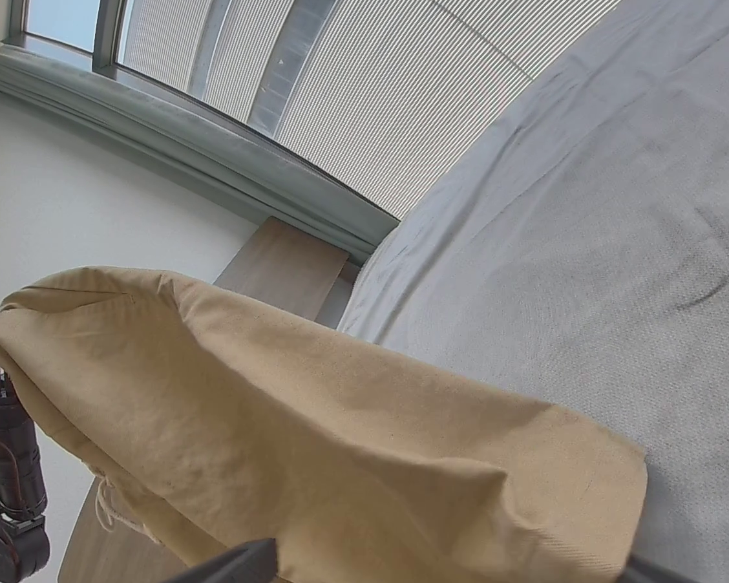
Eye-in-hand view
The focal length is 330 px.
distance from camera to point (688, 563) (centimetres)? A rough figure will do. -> 7 cm or so.
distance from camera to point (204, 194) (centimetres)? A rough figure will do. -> 150 cm or so.
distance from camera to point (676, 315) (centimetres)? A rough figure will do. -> 14 cm or so.
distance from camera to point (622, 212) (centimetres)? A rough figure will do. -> 23 cm or so.
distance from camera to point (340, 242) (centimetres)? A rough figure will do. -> 148 cm or so.
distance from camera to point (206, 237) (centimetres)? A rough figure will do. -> 141 cm or so.
